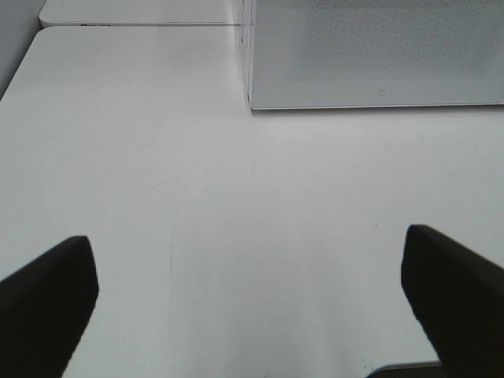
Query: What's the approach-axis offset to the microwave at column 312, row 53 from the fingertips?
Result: About 15.2 inches
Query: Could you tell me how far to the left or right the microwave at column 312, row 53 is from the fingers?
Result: Right by 3.1 inches
